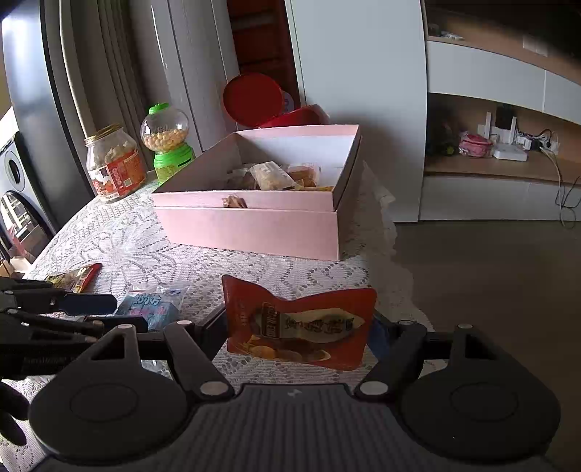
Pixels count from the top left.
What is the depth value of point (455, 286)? ~83.7 cm
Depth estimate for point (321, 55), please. ~73.6 cm
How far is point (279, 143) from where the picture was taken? ~38.4 cm
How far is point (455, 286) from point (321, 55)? ~91.7 cm
